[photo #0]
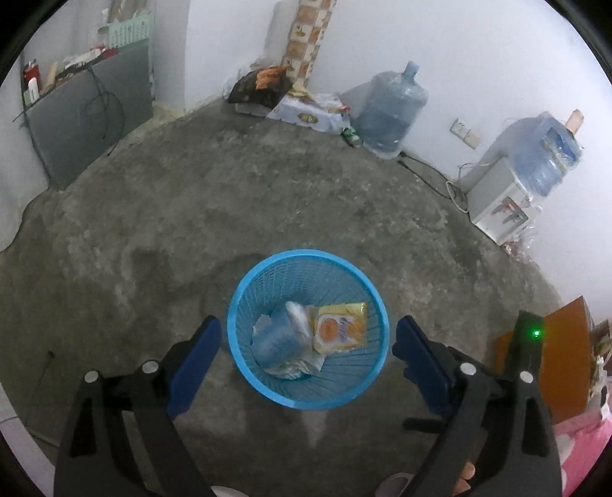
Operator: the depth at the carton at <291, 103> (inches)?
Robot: About 34.2 inches.
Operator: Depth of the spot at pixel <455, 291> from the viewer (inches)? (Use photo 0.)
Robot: About 28.6 inches.
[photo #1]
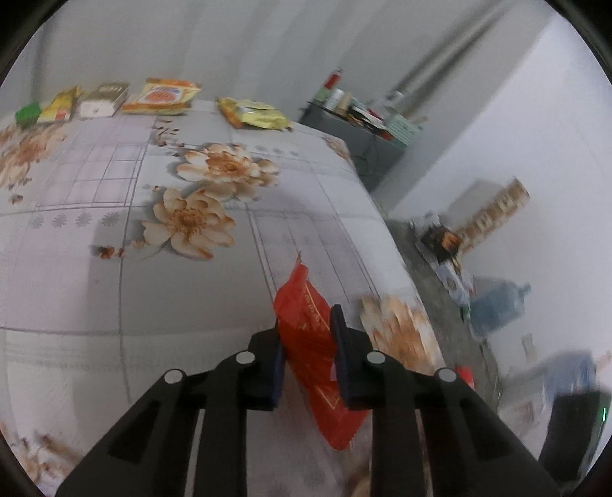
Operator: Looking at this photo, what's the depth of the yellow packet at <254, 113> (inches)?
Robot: About 10.5 inches.
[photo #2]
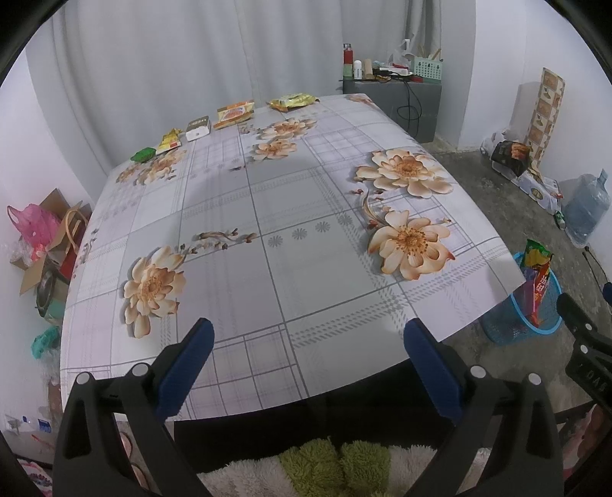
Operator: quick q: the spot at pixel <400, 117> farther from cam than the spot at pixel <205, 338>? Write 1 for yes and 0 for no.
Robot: 1
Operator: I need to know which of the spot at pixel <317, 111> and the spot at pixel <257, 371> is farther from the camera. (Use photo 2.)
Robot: The spot at pixel <317, 111>.
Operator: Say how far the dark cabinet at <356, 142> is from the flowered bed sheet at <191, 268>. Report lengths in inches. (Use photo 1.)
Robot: About 38.6 inches.
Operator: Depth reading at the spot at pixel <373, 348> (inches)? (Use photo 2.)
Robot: About 6.3 inches.
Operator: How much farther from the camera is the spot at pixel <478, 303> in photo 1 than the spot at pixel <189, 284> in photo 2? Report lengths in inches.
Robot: 38.2 inches.
